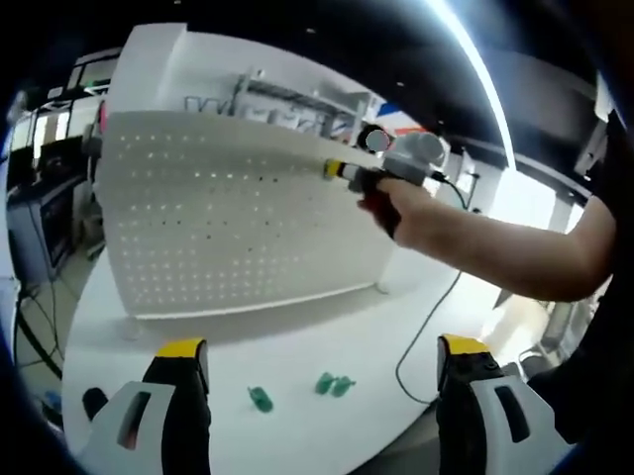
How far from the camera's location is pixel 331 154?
36.7 centimetres

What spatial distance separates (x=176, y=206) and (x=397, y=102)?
4.166 meters

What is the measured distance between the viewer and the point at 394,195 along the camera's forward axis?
246 mm

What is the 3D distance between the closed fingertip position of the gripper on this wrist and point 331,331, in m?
0.347

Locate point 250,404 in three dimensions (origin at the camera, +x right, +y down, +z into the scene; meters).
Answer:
(-0.107, 0.248, 0.237)

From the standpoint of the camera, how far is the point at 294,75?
2.264 metres

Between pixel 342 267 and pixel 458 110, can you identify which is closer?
pixel 342 267

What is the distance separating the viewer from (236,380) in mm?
269

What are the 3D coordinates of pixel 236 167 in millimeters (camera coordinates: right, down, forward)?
(-127, -112, 288)

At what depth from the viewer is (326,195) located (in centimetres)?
40.4

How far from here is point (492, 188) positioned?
385.9 centimetres

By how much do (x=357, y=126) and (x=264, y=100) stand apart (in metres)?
1.264

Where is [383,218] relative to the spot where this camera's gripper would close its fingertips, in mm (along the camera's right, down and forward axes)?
(93, -84, 167)

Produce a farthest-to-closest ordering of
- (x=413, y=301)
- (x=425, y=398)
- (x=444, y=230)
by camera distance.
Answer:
(x=413, y=301), (x=425, y=398), (x=444, y=230)

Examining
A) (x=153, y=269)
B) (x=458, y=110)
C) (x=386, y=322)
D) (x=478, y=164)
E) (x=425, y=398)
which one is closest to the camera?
(x=153, y=269)

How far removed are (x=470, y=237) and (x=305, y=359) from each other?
33.7 cm

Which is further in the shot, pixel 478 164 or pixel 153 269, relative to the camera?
pixel 478 164

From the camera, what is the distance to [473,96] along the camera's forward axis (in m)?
2.026

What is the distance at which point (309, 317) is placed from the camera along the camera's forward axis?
46.3 cm

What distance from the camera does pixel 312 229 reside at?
42.4 centimetres

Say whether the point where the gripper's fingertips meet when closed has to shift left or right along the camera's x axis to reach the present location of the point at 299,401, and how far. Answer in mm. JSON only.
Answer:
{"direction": "left", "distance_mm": 31}

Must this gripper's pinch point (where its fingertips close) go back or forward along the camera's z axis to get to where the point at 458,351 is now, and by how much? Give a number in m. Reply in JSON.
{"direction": "back", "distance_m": 0.049}

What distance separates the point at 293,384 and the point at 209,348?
0.162 m

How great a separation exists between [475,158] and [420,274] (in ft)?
17.999

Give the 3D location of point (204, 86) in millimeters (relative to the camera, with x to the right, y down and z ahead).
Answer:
(-1421, -1902, 1763)

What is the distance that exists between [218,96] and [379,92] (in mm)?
2664

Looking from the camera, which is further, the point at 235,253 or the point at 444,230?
the point at 235,253
